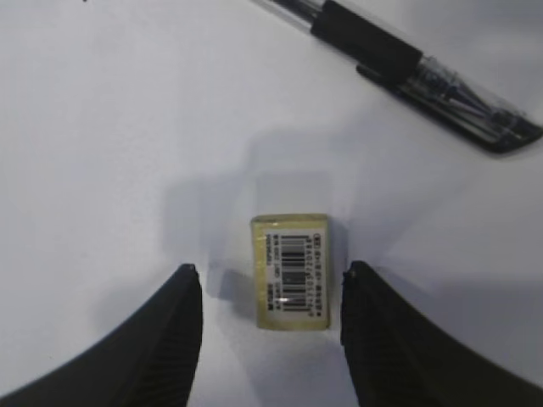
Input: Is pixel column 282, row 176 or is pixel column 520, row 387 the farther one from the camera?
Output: pixel column 282, row 176
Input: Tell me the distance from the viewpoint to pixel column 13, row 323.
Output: approx. 14.4 cm
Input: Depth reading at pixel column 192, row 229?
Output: approx. 13.3 cm
